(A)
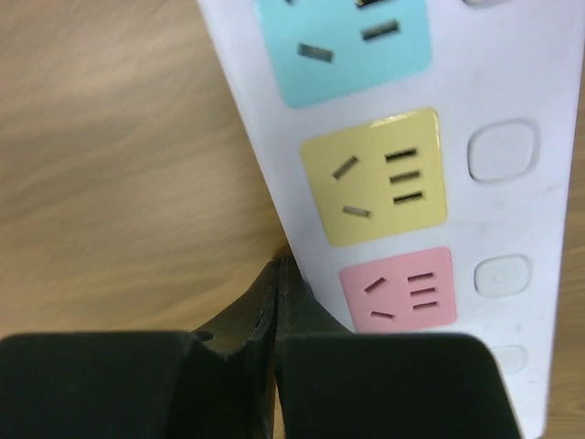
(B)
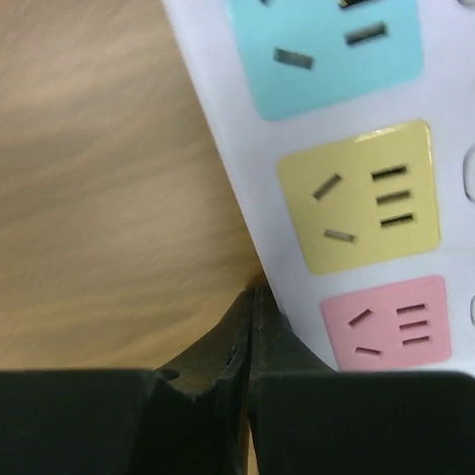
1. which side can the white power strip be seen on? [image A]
right
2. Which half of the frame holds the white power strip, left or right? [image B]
right
